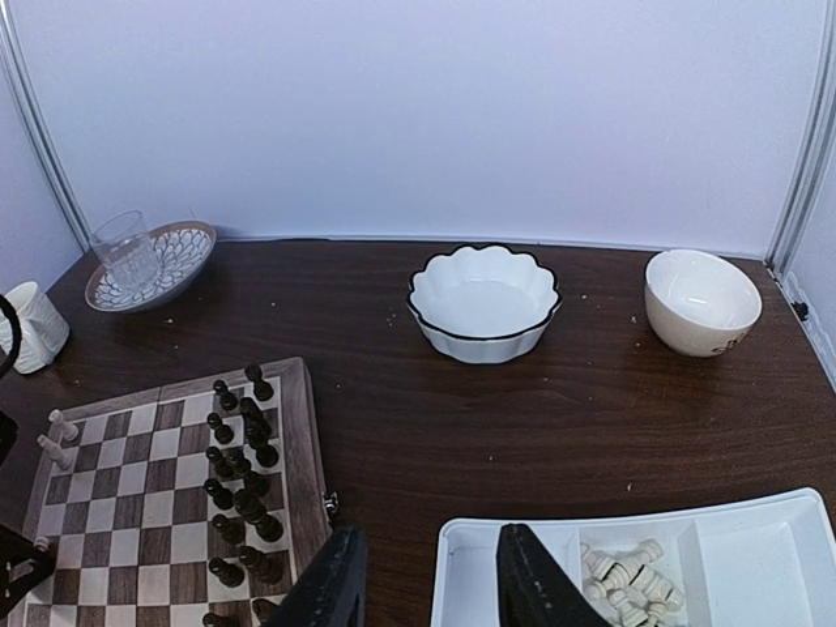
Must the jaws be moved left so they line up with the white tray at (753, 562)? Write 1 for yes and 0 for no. 0
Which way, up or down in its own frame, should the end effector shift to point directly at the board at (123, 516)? down
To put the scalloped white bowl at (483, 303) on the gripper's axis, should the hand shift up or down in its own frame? down
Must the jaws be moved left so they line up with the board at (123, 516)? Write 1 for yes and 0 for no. 1
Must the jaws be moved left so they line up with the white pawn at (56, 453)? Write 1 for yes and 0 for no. 1
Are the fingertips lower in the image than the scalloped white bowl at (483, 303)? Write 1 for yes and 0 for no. 1
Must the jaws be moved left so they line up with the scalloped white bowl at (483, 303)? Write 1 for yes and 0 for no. 0
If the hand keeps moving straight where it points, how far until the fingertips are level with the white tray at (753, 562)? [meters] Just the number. 0.065
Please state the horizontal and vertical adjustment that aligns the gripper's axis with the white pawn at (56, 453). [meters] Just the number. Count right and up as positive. [-0.324, -0.141]
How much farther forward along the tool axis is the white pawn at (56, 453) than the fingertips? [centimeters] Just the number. 14.3
